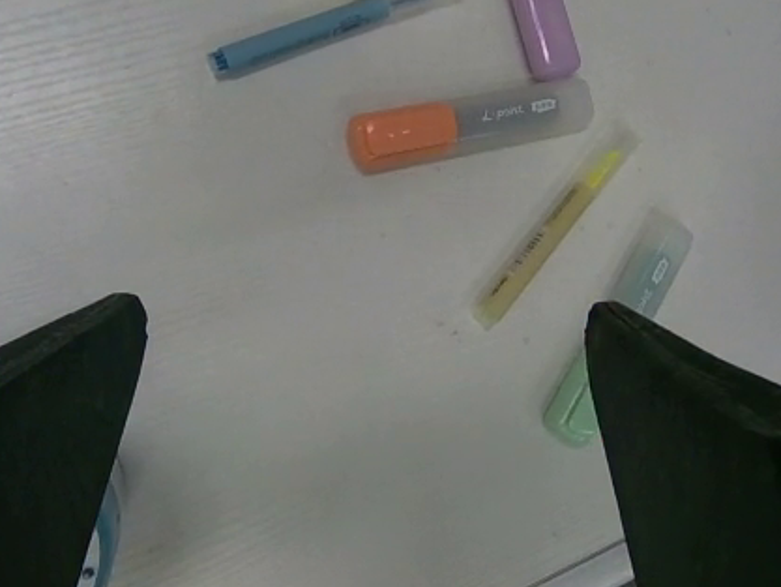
1. I want to know how far the orange-capped marker at (401, 137) is from the camera.
30.6 centimeters
2. I'm curious how wide the orange-capped marker at (401, 137) is.
2.3 centimeters
3. How far off is the pink marker at (547, 34) from whoever took this picture?
33.2 centimeters
